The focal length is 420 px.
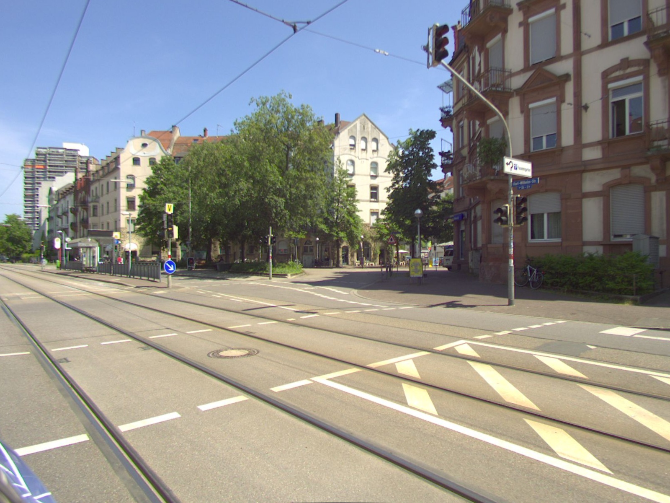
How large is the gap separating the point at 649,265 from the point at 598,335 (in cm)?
599

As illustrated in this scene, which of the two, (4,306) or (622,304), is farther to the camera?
(4,306)

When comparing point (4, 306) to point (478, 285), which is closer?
point (4, 306)

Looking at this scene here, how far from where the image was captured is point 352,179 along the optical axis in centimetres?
5776

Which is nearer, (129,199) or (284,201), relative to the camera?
(284,201)

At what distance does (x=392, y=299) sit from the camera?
15.3 m

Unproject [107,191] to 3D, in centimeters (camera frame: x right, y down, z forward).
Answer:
(-3933, -1013, 7279)

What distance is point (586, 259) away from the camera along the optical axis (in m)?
14.0

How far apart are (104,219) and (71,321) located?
7221cm

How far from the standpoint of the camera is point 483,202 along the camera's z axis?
79.9ft

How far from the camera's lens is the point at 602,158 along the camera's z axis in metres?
15.7

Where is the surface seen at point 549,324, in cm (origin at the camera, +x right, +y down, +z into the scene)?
(475, 157, 921)

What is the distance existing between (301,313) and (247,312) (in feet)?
5.73

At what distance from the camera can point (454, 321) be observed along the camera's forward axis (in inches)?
376

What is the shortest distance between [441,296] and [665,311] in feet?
21.5

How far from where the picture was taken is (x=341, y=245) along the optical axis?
51034 mm

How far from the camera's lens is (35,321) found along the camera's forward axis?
1012 centimetres

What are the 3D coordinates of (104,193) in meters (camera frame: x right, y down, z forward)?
(-40.50, -9.83, 73.76)

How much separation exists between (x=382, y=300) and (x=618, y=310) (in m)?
7.30

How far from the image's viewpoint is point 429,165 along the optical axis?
100 feet

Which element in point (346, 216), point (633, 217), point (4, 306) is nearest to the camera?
point (4, 306)

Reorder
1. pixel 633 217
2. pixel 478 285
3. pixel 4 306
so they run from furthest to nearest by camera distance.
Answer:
pixel 478 285 > pixel 633 217 > pixel 4 306

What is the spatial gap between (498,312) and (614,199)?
8.08 m
